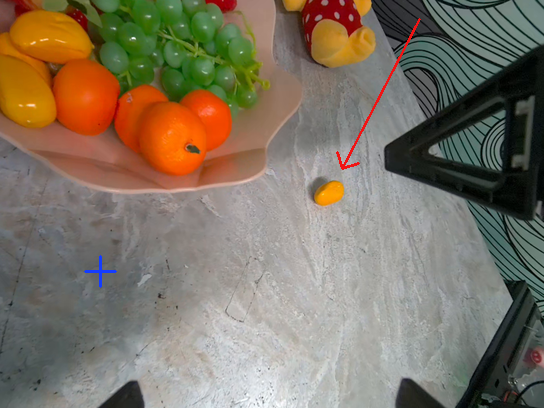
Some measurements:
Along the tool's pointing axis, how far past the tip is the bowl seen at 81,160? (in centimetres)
10.2 cm
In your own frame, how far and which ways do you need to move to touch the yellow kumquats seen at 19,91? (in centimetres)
left 12.9 cm, up 9.0 cm and forward 9.8 cm
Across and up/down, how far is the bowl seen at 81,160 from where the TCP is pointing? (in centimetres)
left 11.1 cm and up 5.6 cm
